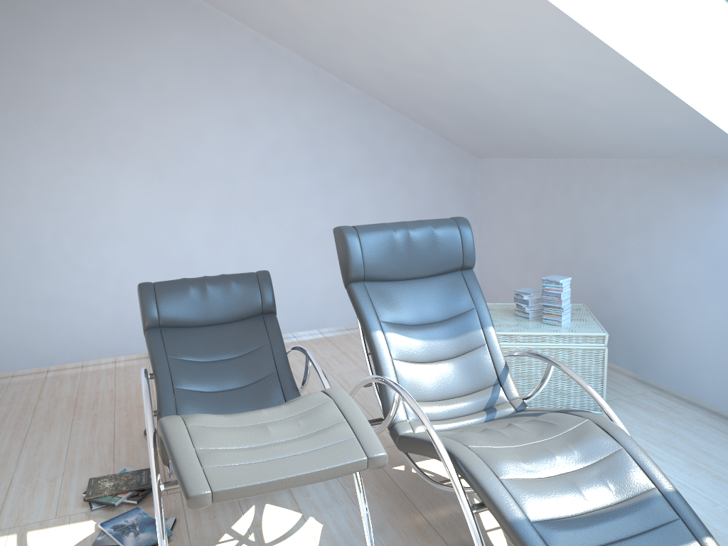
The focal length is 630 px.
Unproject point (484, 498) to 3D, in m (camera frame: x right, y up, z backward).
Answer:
(0.40, -0.75, -2.09)

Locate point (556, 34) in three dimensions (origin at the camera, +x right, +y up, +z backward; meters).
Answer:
(0.91, 1.13, -2.99)

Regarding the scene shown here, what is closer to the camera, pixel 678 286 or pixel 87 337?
pixel 678 286

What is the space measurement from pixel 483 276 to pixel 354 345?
1.57m

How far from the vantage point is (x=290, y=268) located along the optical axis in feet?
18.1

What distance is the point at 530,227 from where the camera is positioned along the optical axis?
17.5 ft

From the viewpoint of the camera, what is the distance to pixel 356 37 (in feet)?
13.8

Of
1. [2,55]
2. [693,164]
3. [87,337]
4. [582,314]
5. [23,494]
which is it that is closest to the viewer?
[23,494]

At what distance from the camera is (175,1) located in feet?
15.9

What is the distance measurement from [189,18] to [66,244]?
1987 mm

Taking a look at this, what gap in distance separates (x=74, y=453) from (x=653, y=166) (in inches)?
154

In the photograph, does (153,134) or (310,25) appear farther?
(153,134)

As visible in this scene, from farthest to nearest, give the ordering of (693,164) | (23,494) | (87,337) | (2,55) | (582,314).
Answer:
(87,337), (2,55), (582,314), (693,164), (23,494)

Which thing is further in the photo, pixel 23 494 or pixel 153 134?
pixel 153 134

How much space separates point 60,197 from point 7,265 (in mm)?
643

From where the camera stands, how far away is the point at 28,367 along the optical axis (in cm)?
491

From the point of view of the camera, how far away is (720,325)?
12.1ft

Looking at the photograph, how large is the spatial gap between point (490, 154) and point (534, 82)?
2.01 metres

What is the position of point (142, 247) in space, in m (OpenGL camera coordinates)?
(-1.78, 0.20, -5.06)

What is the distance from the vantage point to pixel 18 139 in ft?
15.2

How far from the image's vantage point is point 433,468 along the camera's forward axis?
326 centimetres

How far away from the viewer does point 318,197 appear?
551 cm

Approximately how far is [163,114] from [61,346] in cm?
200
